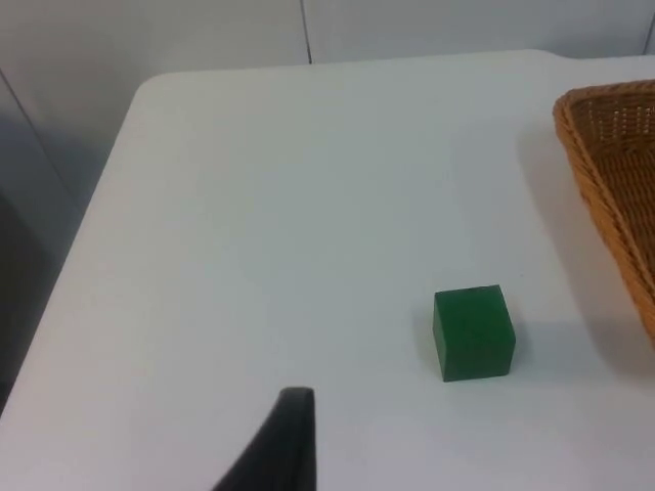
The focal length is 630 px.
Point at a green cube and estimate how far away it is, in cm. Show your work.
Pixel: (471, 331)
Endpoints: (469, 289), (479, 378)
Size in the image = sqrt((479 - 469)**2 + (378 - 289)**2) = 90 px
Actual size ~ 6.6 cm
Distance from the camera = focal length * actual size / size in the image = 630 * 6.6 / 90 = 46.2 cm
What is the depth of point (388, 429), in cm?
45.0
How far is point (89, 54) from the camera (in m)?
0.769
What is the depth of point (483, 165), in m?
0.623
